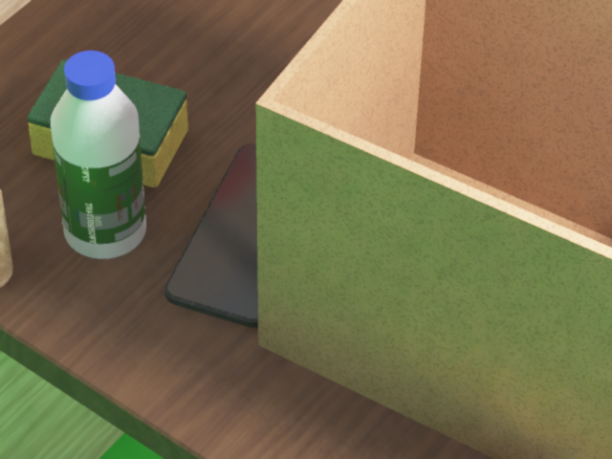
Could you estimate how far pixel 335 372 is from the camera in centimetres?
125.7

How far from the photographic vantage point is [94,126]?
1.242 metres

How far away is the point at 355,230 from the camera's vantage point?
45.15 inches

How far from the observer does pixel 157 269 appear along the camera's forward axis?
1.322 m

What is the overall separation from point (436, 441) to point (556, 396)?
11.0 cm

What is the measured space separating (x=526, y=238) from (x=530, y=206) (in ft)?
0.947

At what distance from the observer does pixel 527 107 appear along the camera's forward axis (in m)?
1.296

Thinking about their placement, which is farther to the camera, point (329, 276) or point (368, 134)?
point (368, 134)

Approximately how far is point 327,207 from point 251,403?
0.549 feet

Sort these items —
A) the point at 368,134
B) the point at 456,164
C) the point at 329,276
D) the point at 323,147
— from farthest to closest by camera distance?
1. the point at 456,164
2. the point at 368,134
3. the point at 329,276
4. the point at 323,147

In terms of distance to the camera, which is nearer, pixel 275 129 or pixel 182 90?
pixel 275 129

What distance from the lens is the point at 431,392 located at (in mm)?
1216

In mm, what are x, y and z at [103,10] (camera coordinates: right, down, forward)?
(-148, -159, 1479)

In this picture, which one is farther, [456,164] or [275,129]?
[456,164]

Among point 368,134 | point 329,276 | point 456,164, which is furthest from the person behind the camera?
point 456,164

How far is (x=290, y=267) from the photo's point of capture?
3.955 feet

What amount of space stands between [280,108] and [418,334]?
16.6 cm

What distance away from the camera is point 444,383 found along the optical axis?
3.947 feet

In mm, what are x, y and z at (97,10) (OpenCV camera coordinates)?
(-152, -159, 1479)

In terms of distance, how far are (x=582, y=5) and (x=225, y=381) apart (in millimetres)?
319

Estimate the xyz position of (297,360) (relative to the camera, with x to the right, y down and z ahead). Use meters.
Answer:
(-0.005, 0.082, 1.271)

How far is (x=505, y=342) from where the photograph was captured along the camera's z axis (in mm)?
1144

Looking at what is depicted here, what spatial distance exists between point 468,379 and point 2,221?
313 millimetres
